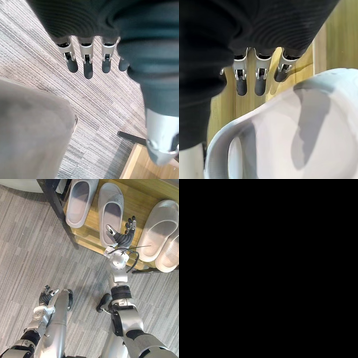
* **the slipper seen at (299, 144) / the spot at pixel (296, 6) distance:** 0.113m.
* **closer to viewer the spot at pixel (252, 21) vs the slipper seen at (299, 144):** The spot at pixel (252, 21).
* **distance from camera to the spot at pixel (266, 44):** 0.074m.
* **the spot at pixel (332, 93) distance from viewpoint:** 0.107m.
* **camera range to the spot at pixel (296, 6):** 0.051m.
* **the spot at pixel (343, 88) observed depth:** 0.105m.
